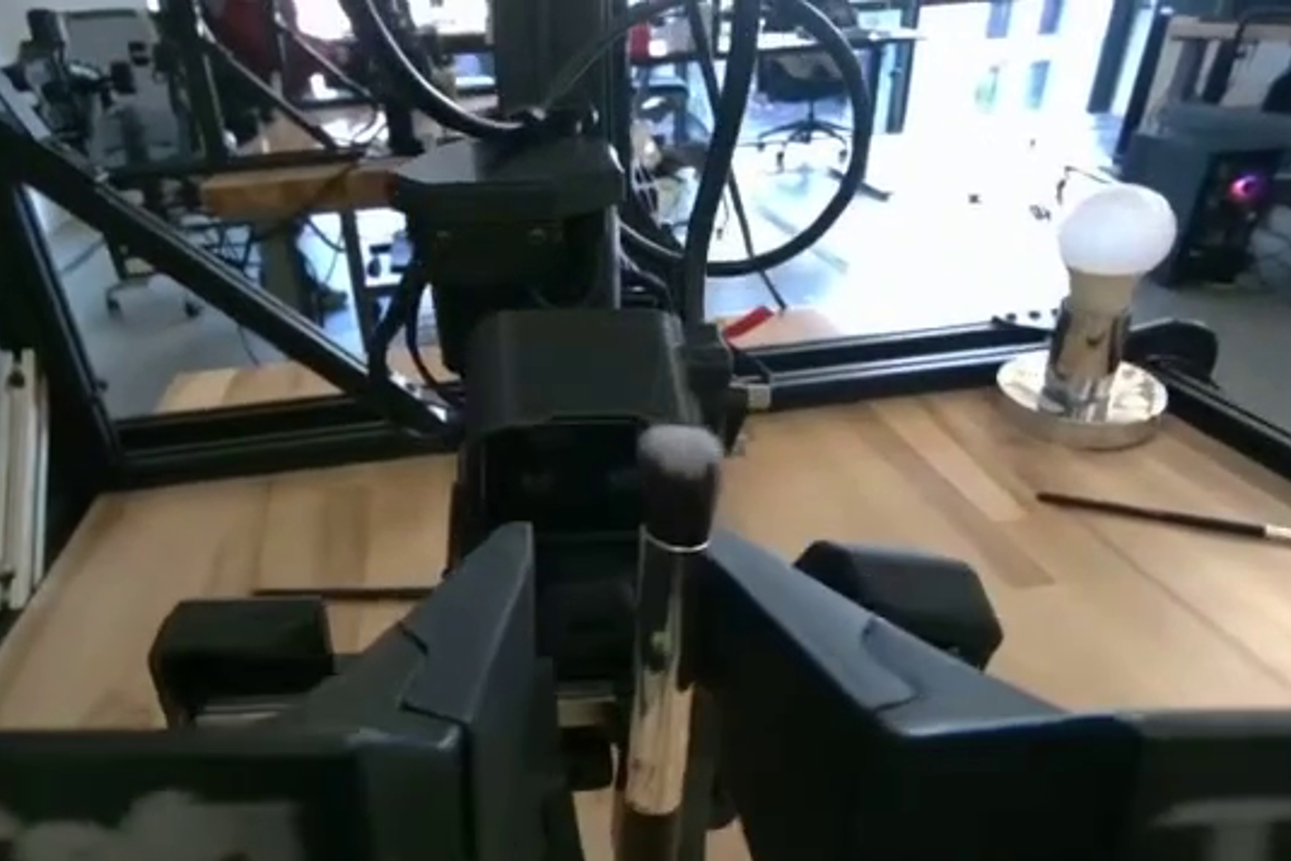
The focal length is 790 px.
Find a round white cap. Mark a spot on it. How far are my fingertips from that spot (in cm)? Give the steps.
Where the fingertips would meet: at (624, 562), depth ~ 10.9 cm
Round white cap: at (1118, 227), depth ~ 45.5 cm
Ahead = object depth - fingertip depth = 45.5 - 10.9 = 34.6 cm
Right of the fingertips ~ 32.3 cm
Down from the fingertips ~ -13.6 cm
Straight-line distance = sqrt(ahead**2 + right**2 + down**2) = sqrt(34.6**2 + 32.3**2 + (-13.6)**2) = 49.2 cm
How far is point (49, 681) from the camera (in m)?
0.377
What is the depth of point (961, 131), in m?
3.992
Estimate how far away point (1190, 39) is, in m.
2.996
